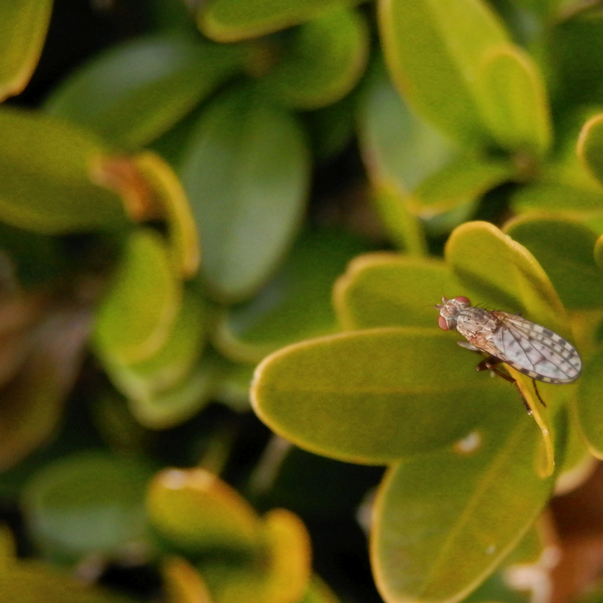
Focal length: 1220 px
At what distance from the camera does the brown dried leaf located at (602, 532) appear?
The distance between the lens and the brown dried leaf located at (602, 532) is 78 millimetres.

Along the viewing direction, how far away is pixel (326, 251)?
The camera depth at pixel (326, 251) is 79 millimetres.

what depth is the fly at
The camera is separated from the fly by 64 millimetres.

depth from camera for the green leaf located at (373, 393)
From where the picture was taken, the green leaf located at (373, 393) is about 60 millimetres away.

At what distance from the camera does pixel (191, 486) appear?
The estimated depth of pixel (191, 486) from the camera is 73 millimetres.

